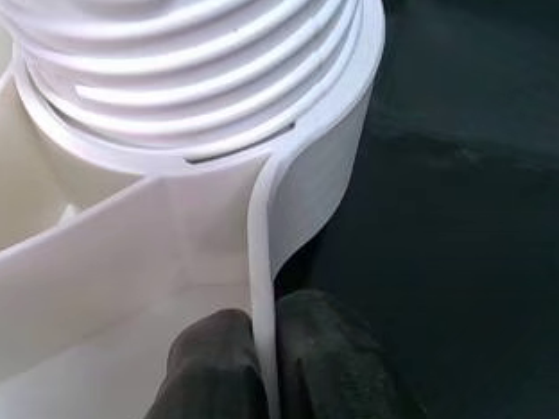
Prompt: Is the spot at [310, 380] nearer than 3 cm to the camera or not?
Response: No.

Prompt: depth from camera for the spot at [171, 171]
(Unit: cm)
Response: Estimated at 11.2 cm.

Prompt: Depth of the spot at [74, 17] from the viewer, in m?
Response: Maybe 0.086 m.

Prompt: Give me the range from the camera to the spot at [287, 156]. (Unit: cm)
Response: Roughly 11.6 cm from the viewpoint.

